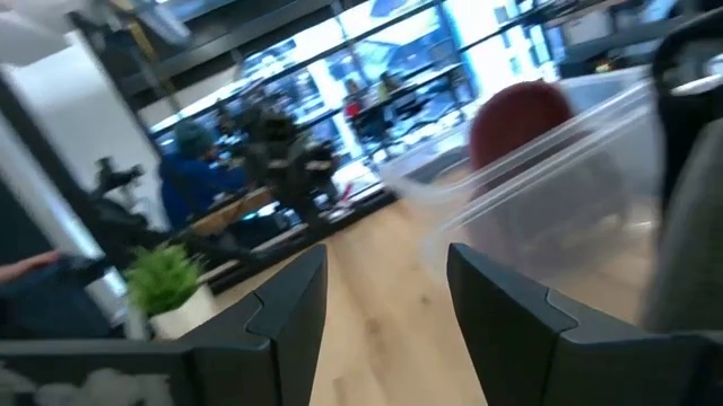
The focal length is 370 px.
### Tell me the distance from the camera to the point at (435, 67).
roughly 13.4 feet

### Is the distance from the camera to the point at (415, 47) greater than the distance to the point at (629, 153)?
yes

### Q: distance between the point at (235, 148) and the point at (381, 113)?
roughly 11.9 feet

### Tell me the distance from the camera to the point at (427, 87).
roughly 13.3 feet

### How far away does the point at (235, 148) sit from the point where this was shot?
roughly 1.9 feet

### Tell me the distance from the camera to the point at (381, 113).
roughly 13.3 feet

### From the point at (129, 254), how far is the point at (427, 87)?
roughly 12.6 feet

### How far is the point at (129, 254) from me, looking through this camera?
roughly 2.2 feet

